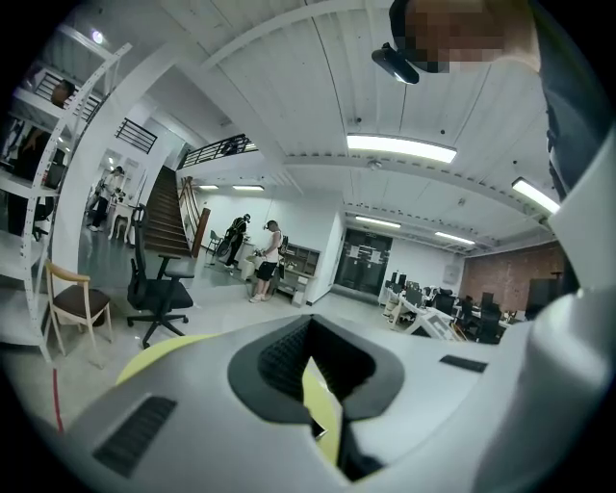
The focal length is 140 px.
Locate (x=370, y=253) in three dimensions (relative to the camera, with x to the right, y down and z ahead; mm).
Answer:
(2066, 249, 4622)

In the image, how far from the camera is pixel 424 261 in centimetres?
414.7

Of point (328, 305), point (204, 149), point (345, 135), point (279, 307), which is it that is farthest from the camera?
point (204, 149)

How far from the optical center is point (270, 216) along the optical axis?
12.223 ft

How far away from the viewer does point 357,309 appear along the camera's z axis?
354.0 cm

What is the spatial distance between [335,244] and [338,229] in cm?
39.9

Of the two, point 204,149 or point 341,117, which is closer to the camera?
point 341,117

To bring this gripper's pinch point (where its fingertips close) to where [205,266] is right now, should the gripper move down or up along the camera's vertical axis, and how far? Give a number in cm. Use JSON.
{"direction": "down", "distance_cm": 34.8}

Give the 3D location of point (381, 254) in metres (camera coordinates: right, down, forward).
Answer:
(2.445, 0.280, 4.524)

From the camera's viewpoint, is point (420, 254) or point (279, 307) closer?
point (279, 307)

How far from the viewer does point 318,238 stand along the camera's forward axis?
10.735 feet

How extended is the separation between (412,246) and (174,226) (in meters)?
6.98

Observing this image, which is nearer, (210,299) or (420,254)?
(210,299)

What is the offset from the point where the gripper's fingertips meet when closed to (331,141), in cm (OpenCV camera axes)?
(32.5, -155.9, 168.1)

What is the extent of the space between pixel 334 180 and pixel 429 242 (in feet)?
12.89

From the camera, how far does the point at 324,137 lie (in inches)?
68.77

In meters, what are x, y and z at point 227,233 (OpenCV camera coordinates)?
(-1.891, -0.301, 3.140)

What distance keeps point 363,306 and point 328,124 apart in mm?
4337

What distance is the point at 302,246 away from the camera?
331.6 cm

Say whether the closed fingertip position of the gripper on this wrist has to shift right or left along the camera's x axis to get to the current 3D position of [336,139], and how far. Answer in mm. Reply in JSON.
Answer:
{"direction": "right", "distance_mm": 384}

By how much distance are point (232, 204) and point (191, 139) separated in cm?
388.9

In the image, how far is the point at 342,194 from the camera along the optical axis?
11.043ft

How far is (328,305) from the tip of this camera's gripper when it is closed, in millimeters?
3552

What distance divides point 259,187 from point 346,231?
10.373ft

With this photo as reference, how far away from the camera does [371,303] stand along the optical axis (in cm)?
439.6

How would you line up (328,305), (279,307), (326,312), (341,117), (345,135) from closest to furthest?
1. (341,117)
2. (345,135)
3. (279,307)
4. (326,312)
5. (328,305)

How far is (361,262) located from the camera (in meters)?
4.67
